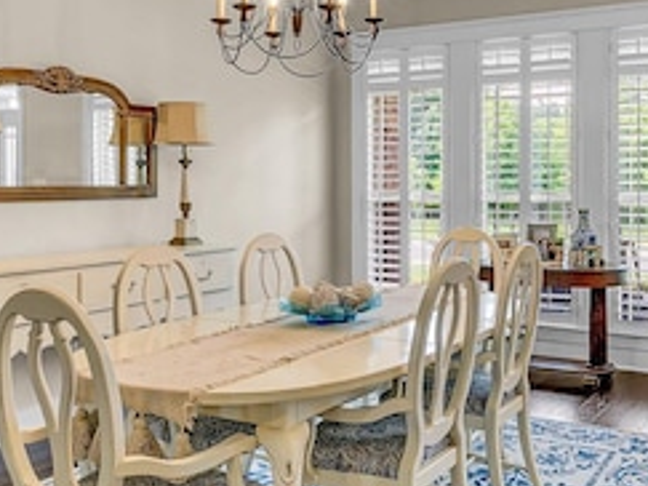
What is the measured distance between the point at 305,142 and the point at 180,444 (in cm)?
404

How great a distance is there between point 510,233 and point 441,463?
3283mm

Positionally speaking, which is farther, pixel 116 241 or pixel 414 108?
pixel 414 108

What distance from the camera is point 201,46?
5.19 meters

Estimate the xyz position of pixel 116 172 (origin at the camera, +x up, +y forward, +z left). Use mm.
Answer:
(406, 4651, 1123)

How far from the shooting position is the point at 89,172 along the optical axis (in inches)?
177

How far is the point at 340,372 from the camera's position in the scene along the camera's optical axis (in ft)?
7.70

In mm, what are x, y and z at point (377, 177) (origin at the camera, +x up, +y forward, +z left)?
(512, 6211, -427)

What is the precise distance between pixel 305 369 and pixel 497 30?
390 cm

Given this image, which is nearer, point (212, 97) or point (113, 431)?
point (113, 431)

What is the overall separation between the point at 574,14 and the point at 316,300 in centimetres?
328

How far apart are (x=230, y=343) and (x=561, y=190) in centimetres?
336

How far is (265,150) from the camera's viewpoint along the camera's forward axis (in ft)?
18.9

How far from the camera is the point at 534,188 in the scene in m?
5.51

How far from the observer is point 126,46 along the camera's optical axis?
4.71 metres

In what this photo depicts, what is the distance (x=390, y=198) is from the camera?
614 cm

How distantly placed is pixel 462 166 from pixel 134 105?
7.60 ft

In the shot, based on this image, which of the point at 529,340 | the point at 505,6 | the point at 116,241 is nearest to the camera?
the point at 529,340

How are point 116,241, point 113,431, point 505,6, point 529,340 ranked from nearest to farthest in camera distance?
point 113,431 → point 529,340 → point 116,241 → point 505,6

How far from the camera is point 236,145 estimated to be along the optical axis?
5.52 metres

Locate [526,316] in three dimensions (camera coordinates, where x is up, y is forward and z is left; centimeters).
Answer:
(-27, 307, -78)

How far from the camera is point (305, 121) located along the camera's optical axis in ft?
20.1

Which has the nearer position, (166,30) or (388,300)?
(388,300)
